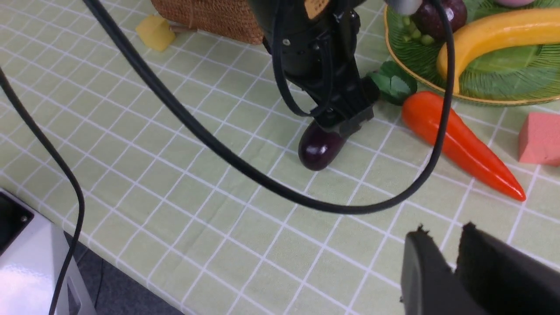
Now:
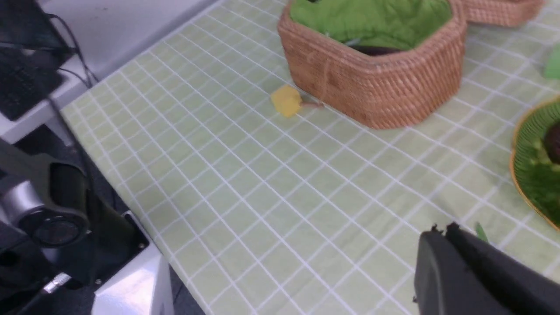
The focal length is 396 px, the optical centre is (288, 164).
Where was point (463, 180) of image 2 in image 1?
hidden
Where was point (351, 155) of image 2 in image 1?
[239, 74]
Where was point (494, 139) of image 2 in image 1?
[368, 30]
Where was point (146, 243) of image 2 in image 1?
[29, 215]
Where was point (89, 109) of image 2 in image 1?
out of view
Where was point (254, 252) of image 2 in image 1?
[157, 192]
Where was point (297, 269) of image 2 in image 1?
[208, 195]
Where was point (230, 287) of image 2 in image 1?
[139, 232]
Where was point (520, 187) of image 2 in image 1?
[403, 64]
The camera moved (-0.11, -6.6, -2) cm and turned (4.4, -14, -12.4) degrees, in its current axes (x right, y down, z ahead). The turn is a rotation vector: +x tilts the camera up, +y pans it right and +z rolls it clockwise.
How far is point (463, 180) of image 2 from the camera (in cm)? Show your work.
Match in image 1: hidden, so can't triangulate
Estimated depth ≈ 49.3 cm
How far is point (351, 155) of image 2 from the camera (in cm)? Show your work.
Match in image 1: (239, 74)
Lens distortion: small
Corrected for the turn = (239, 74) rotated by (-4.4, 14, 12.4) degrees = (353, 107)
Disparity in y = 107 − 155 = -48 px
Pixels from centre = 107 − 164 = -57 px
Depth = (focal length × move down − pixels from centre × move ahead) / disparity = (396 × (-6.6) − (-57) × (-2)) / (-48) = (-2613.6 − 114) / (-48) = -2727.6 / (-48) = 56.8 cm
